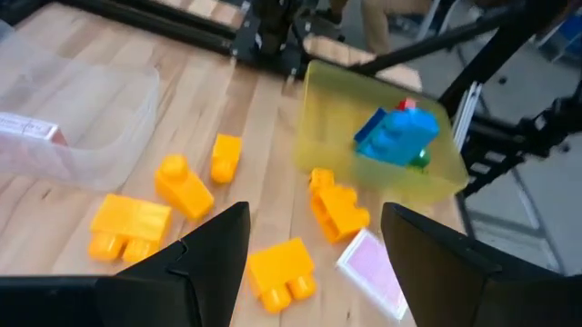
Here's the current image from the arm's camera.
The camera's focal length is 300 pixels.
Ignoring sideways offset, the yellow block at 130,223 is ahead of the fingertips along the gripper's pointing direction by 0.147 m.
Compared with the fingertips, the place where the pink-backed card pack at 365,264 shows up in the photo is lower.
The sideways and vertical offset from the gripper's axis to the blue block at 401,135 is 0.123 m to the right and 0.033 m down.
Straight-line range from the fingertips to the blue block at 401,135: 0.289 m.
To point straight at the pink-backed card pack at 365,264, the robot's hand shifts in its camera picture down.
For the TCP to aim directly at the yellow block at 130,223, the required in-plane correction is 0.166 m to the left and 0.092 m down.
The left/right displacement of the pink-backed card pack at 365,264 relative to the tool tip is 0.074 m to the right.
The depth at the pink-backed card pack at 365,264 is 0.343 m.
